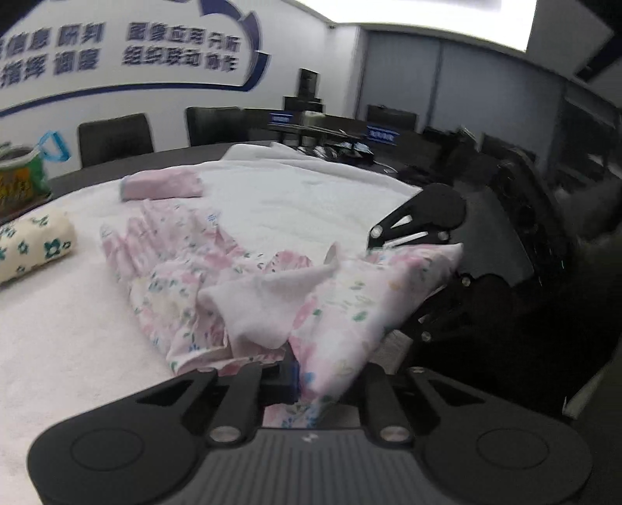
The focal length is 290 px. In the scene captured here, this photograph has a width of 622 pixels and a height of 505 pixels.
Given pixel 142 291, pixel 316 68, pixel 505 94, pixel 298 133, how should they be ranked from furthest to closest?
pixel 316 68
pixel 505 94
pixel 298 133
pixel 142 291

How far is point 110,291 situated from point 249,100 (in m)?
3.456

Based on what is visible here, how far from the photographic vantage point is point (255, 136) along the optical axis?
193.2 cm

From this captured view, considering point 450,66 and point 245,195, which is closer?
point 245,195

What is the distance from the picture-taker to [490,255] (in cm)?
18.8

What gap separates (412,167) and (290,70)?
3237 mm

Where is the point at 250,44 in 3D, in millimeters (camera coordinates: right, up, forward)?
(-699, 2725, 2422)

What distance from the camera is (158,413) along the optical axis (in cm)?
6.0

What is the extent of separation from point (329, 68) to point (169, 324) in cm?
457.7

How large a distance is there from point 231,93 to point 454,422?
348.7 centimetres

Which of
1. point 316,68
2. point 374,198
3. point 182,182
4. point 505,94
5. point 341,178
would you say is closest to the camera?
point 182,182

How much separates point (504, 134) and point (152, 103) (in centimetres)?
420.7

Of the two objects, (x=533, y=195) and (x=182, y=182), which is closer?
(x=533, y=195)

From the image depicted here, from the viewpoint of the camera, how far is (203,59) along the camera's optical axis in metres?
2.132

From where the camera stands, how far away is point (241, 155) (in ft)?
2.587

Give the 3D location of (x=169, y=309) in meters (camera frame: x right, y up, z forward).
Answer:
(-0.104, -0.019, 0.194)

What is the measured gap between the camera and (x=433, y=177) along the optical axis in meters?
0.893

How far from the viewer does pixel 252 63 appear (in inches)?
102.72

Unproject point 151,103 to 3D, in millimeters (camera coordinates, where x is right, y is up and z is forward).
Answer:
(-1488, 1665, 2008)

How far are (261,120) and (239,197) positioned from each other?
8.816ft

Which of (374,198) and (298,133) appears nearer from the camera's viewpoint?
(374,198)

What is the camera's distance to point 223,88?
2.531 m

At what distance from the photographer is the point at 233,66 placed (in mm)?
2455
